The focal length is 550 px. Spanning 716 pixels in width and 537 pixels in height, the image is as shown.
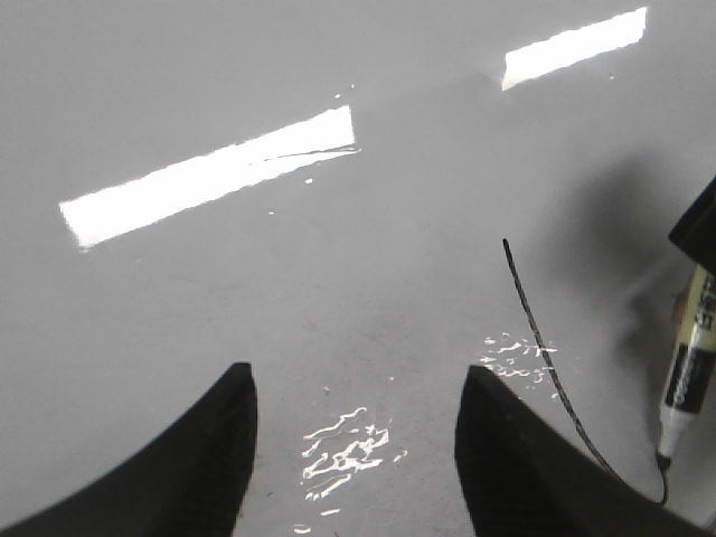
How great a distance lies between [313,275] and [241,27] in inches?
4.45

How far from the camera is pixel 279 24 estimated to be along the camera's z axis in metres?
0.24

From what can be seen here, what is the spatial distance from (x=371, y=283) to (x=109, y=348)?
94mm

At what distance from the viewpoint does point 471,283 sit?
0.747ft

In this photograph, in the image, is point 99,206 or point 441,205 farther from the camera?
point 441,205

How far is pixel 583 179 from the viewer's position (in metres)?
0.27

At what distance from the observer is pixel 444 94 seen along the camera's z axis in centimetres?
25.6

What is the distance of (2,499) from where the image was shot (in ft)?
0.52

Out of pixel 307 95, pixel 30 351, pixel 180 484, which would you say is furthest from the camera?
pixel 307 95

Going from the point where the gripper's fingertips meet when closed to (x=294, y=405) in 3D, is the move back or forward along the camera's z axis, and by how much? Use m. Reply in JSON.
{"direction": "forward", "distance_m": 0.074}

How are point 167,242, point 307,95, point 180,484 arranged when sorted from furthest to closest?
point 307,95, point 167,242, point 180,484

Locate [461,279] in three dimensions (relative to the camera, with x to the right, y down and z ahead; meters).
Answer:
(0.042, 0.014, 0.227)

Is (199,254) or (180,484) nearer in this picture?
(180,484)

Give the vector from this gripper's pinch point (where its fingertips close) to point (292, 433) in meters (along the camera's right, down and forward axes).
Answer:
(-0.022, 0.030, 0.070)

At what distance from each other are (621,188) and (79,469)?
0.26 m

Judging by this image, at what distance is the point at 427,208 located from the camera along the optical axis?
0.23 metres

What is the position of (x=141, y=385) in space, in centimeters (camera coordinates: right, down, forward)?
(-7.0, 4.5, 17.8)

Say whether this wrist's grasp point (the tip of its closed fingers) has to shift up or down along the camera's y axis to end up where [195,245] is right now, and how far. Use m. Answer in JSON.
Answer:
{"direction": "up", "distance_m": 0.033}

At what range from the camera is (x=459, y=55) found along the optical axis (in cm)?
26.7

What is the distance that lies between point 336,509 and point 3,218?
14.5 cm

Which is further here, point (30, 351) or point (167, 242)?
point (167, 242)

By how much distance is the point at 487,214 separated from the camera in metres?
0.24

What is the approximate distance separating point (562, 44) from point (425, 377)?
0.20 meters

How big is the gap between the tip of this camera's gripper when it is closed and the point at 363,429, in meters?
0.08

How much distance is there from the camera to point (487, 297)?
0.23m

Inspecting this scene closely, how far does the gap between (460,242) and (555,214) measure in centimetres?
5.3

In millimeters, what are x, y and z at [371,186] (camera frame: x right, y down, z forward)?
(5, -25, 228)
